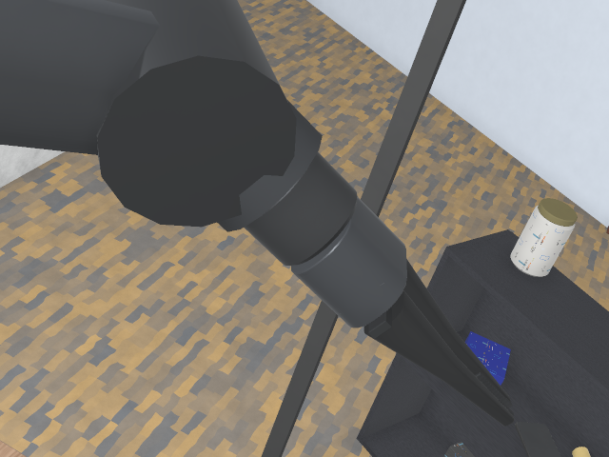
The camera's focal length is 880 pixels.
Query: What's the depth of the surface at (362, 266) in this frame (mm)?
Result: 482
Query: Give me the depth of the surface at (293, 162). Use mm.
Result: 460
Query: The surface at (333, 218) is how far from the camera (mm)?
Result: 479
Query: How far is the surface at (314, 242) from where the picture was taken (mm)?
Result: 479
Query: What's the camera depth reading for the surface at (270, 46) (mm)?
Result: 3864
